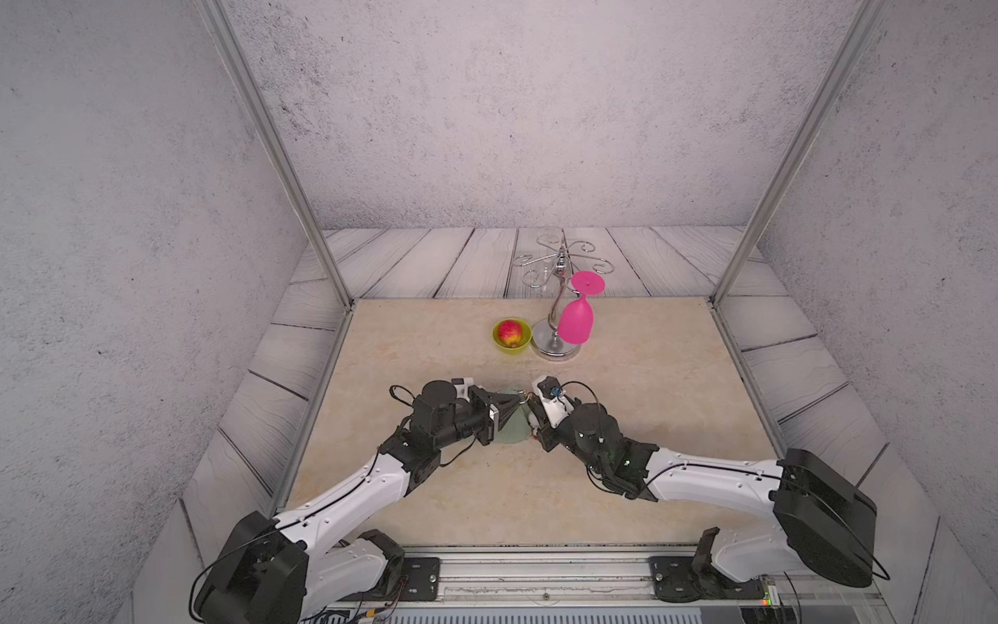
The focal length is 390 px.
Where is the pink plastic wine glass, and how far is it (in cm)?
(576, 318), 91.1 cm
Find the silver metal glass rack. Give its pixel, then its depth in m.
(560, 255), 0.906 m
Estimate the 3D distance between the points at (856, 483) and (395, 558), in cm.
88.9
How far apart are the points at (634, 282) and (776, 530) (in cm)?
82.0
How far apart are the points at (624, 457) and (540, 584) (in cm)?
32.7
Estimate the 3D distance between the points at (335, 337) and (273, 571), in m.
0.88
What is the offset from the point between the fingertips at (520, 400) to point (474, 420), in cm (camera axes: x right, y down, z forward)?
-8.2, 2.1, -8.1
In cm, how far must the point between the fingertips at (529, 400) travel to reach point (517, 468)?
19.2
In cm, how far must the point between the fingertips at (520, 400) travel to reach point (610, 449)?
22.5
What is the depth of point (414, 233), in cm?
109.2
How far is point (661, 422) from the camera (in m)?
0.96
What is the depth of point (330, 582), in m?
0.52
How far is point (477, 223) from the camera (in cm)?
107.0
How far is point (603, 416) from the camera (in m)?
0.61
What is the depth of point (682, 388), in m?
1.03
